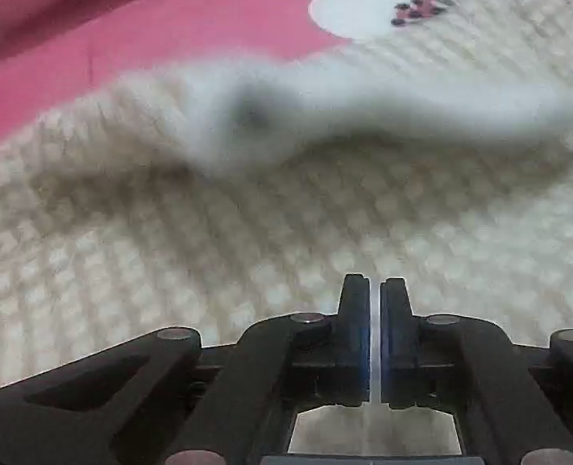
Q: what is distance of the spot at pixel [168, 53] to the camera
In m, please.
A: 0.372 m
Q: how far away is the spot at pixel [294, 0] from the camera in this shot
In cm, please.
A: 41.2 cm
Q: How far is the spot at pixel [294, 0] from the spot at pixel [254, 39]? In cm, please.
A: 5.9 cm
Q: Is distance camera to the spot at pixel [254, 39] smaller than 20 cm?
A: no
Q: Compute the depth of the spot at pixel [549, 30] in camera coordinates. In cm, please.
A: 31.4 cm
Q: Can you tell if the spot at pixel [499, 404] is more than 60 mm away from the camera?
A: yes
